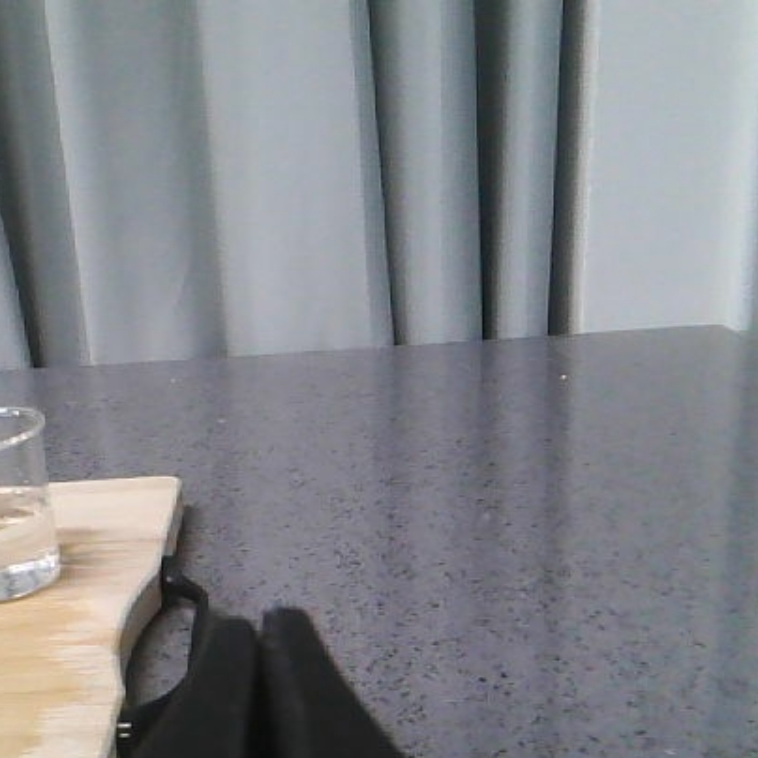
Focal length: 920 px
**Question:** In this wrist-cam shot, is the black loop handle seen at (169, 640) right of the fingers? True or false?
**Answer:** false

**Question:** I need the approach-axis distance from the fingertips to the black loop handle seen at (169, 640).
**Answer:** 18.7 centimetres

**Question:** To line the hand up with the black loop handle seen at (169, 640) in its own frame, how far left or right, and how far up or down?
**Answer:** left: 3.3 centimetres, then down: 11.7 centimetres

